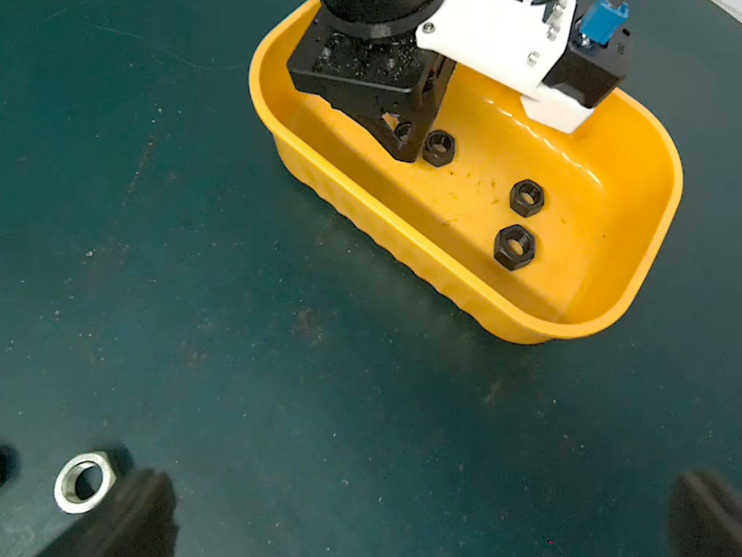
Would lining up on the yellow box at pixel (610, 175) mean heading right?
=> Yes.
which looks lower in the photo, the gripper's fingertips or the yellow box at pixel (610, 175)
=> The gripper's fingertips.
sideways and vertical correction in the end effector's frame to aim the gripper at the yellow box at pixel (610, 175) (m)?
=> Right: 0.138 m, then down: 0.055 m.
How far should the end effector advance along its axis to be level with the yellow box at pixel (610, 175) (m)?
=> 0.276 m.
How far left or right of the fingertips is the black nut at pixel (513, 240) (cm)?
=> Right: 6.6 cm.
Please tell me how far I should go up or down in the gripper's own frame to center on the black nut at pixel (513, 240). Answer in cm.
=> Down: 8.3 cm.
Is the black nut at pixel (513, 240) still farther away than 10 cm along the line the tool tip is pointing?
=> Yes.
